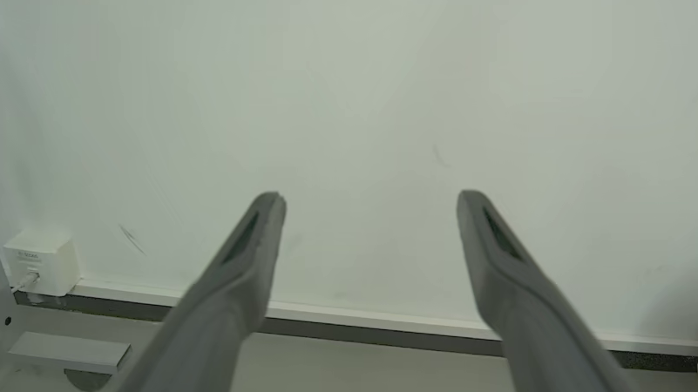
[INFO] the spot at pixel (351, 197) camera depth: 64 cm.
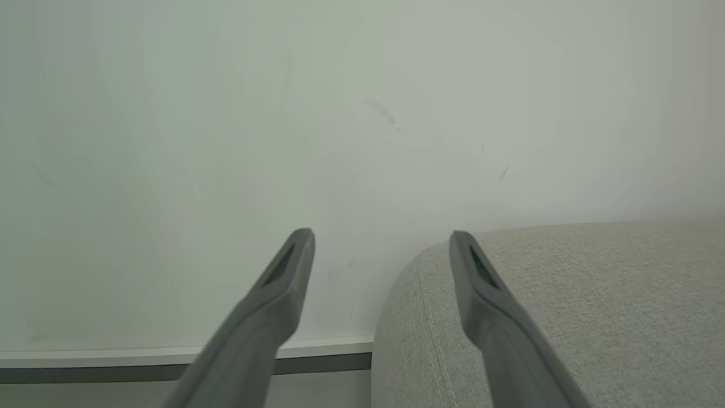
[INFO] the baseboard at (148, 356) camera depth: 55 cm.
